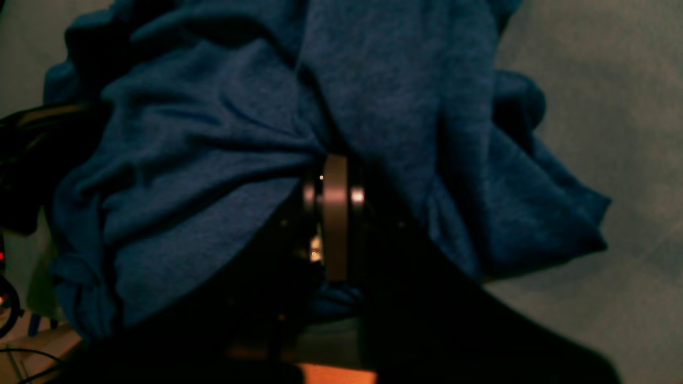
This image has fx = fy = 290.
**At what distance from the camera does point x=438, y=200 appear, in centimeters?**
10 cm.

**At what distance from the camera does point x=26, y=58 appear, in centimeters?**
27 cm.

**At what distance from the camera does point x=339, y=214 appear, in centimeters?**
9 cm.

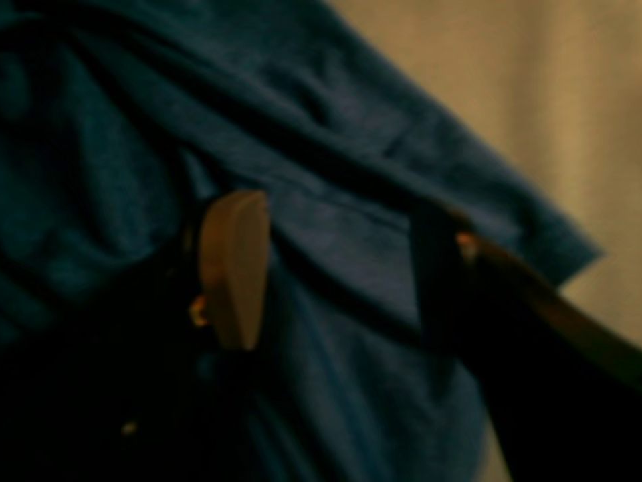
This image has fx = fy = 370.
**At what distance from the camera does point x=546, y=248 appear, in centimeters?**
17 cm.

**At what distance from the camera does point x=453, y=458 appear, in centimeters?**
16 cm.

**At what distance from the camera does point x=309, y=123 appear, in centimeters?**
18 cm.

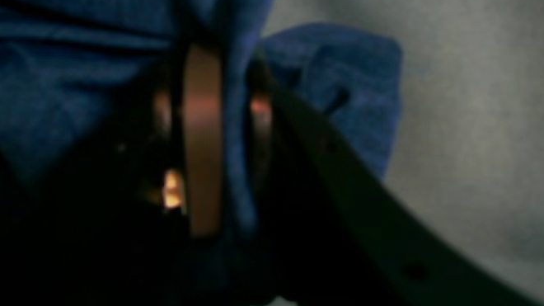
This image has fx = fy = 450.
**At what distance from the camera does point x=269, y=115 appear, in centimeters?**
9 cm.

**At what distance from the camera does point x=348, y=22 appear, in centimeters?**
13 cm.

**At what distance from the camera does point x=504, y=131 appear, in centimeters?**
13 cm.

